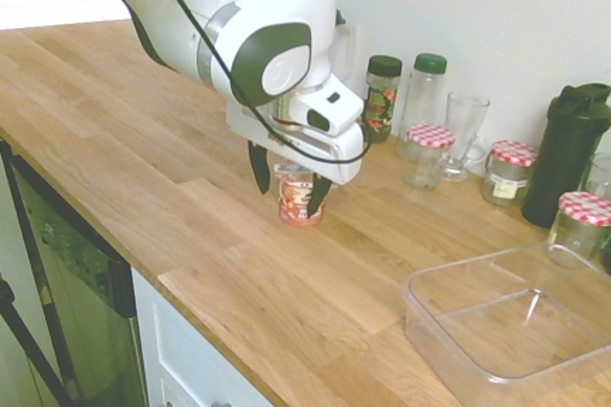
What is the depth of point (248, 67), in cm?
53.1
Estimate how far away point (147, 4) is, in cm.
54.5
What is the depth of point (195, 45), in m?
0.548
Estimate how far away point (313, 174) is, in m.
0.746
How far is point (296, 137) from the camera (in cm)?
71.1
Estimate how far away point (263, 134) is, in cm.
74.2
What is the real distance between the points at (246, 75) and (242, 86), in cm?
1.3
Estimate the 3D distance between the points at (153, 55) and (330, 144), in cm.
22.5
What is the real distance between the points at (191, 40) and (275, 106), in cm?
13.8
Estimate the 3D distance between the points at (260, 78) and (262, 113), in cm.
18.2
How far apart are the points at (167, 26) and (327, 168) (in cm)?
25.2
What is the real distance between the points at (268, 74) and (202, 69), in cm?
6.8
